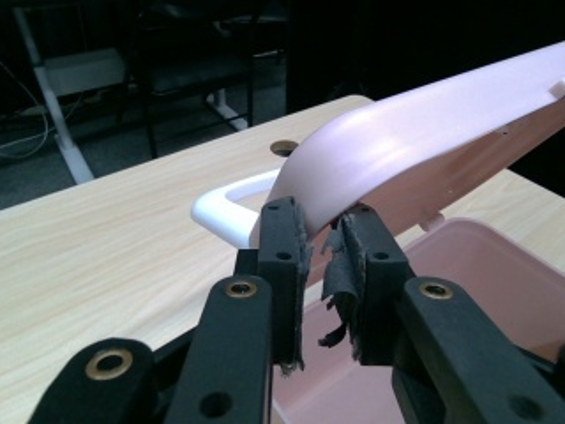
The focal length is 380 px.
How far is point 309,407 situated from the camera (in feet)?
1.030

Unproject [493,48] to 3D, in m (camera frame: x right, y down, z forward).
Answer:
(0.565, -0.438, 1.019)

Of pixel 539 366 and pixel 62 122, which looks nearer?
pixel 539 366

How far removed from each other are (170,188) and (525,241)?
460 millimetres

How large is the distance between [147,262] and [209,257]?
67 millimetres

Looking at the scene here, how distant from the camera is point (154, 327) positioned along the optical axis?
0.362 m

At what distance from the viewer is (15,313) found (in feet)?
1.205

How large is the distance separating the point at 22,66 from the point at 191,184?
1.518 meters

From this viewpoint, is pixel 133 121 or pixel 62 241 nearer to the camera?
pixel 62 241

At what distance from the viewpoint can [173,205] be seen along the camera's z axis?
1.628 feet

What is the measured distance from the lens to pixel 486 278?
12.28 inches

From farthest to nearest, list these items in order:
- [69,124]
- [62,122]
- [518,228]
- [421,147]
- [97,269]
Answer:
[69,124] > [62,122] > [518,228] > [97,269] > [421,147]

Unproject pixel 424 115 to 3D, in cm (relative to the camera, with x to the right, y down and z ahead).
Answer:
(3.6, -2.4, 9.6)

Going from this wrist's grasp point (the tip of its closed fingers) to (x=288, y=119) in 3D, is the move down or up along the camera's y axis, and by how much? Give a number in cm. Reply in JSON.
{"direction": "up", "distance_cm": 17.3}

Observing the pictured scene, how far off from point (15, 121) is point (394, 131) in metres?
2.215

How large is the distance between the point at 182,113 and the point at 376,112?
6.713 ft

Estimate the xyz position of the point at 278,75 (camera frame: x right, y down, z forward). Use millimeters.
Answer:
(-29, -881, 2465)

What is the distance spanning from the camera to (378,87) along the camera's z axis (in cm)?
145.0

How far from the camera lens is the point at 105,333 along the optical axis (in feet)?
1.166

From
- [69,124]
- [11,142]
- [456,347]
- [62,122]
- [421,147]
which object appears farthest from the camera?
[69,124]

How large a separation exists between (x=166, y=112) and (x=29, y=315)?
5.877 feet

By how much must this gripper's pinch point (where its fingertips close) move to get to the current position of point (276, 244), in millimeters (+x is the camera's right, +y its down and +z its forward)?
(-11, 0, -30)

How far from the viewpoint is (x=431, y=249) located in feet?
0.987

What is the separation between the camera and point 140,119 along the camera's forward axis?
1927mm

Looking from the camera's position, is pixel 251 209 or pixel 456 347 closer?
pixel 456 347

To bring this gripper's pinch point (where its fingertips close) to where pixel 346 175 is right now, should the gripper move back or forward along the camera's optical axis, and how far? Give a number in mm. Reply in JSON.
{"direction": "back", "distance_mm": 20}

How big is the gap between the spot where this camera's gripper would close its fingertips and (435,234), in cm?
21.1
